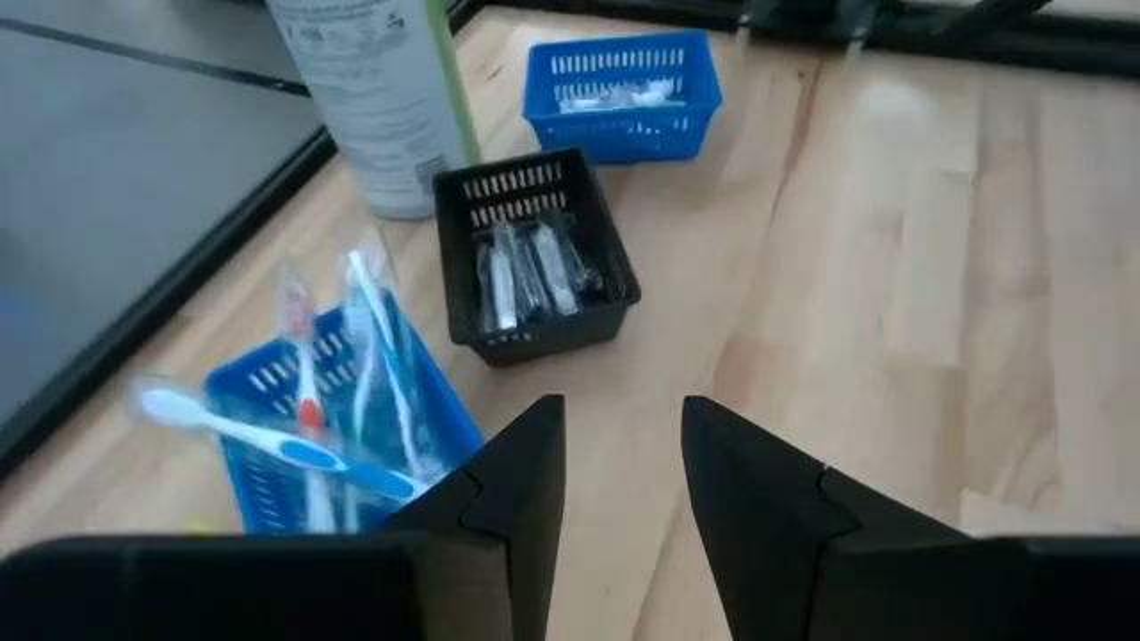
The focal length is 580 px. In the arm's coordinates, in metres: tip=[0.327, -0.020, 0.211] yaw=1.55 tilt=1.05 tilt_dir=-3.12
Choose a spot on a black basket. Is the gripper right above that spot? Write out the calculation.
Black basket: at (544, 330)
Going straight down, the gripper lands: below the image
Offset right in the image: about -0.039 m
Offset up in the image: about 0.156 m
Image right, in the arm's axes = (cos(yaw), sin(yaw)) = (cos(1.55), sin(1.55)) = (0.021, 1.000)
Image up, in the arm's axes = (-sin(yaw), cos(yaw)) = (-1.000, 0.021)
Move = offset right * image right + offset up * image up = -0.039 * (0.021, 1.000) + 0.156 * (-1.000, 0.021) = (-0.157, -0.036) m
Goal = tip + move = (0.327, -0.020) + (-0.157, -0.036) = (0.170, -0.056) m
Length of the move = sqrt((-0.157)^2 + (-0.036)^2) = 0.161 m
Lined up (within 0.02 m)? 0.161 >= 0.02, so no
